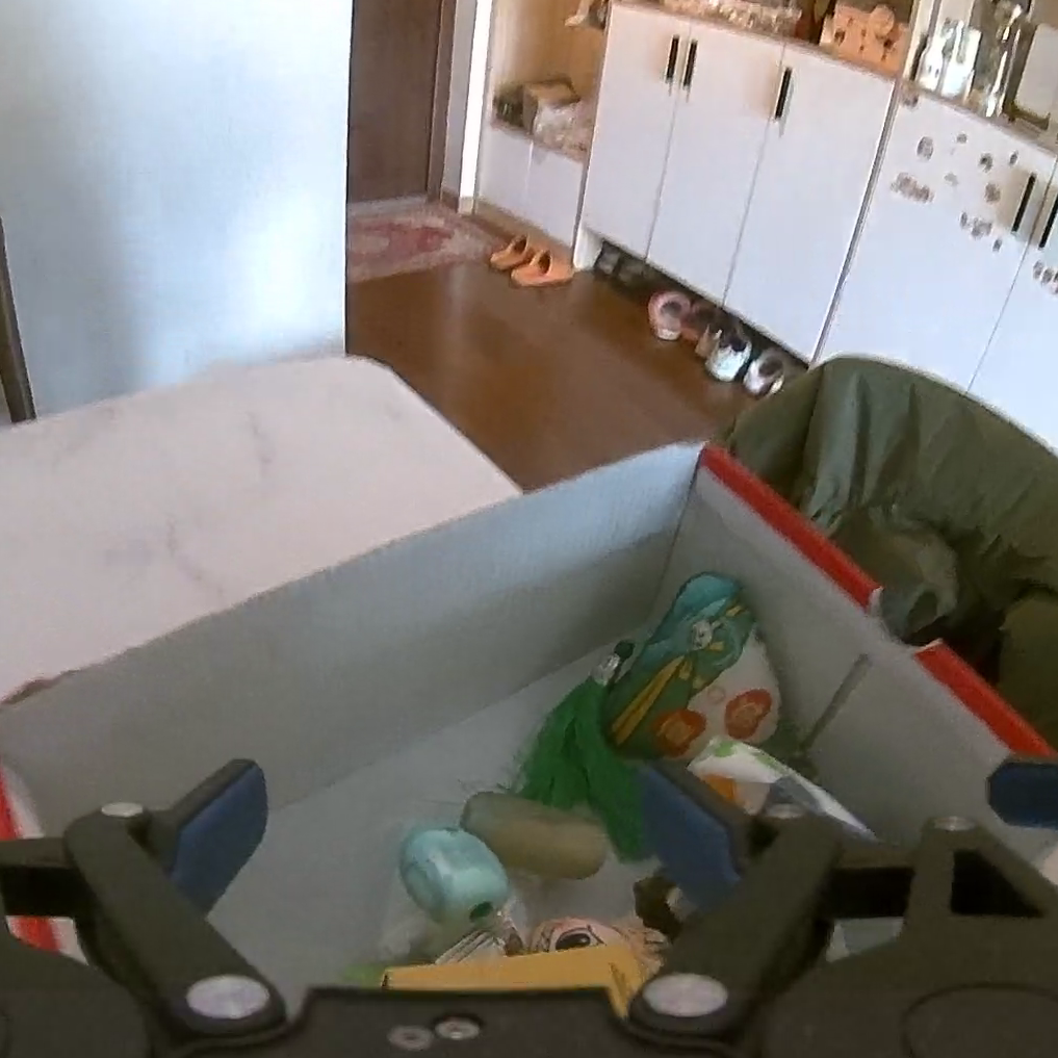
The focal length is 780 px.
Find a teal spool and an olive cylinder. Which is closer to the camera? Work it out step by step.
Teal spool: at (454, 875), depth: about 22.1 cm
Olive cylinder: at (540, 833), depth: about 25.0 cm
Depths: 22.1 < 25.0
Closer to the camera: teal spool
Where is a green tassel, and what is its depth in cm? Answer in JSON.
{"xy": [576, 753], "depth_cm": 30.3}
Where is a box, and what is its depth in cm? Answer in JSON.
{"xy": [373, 602], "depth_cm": 24.5}
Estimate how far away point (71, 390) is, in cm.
109.5
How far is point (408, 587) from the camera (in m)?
0.25
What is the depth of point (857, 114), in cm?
136.6
